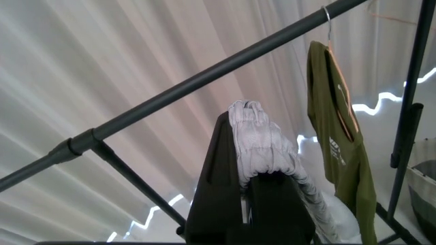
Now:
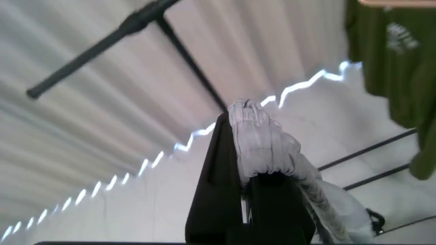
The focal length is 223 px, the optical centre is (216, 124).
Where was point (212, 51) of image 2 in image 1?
[173, 128]
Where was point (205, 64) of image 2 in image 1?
[165, 140]
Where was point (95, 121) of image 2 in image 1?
[34, 202]
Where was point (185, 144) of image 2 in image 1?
[143, 221]
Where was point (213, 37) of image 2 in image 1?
[173, 116]
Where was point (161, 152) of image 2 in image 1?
[115, 230]
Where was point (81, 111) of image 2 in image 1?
[17, 193]
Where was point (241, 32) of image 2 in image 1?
[201, 111]
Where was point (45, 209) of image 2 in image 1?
out of view
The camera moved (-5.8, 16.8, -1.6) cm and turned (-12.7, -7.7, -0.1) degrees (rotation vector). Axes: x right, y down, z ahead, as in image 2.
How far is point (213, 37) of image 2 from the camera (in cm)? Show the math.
Match in image 1: (173, 116)
Lens distortion: small
With the camera's turn undone = (173, 116) rotated by (12.7, 7.7, 0.1) degrees = (203, 66)
Shift in y = 66 - 37 = 29 px
Pixels from centre = 66 - 124 = -58 px
Depth = (focal length * move down - pixels from centre * move ahead) / shift = (223 * 16.8 - (-58) * (-1.6)) / 29 = (3746.4 - 92.8) / 29 = 3653.6 / 29 = 126.0 cm
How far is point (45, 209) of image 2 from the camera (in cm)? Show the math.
Match in image 1: out of view, so can't triangulate
Depth ~ 218.4 cm
